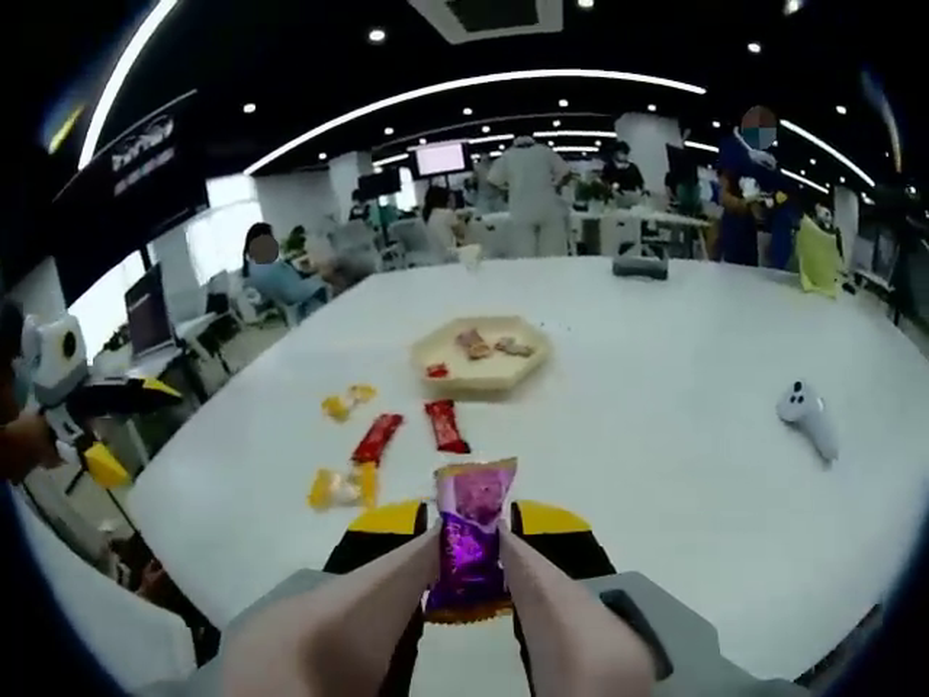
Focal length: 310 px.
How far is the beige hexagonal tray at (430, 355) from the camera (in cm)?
48.2
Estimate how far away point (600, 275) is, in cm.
79.0
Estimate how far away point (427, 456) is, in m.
0.32
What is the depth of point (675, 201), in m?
2.78
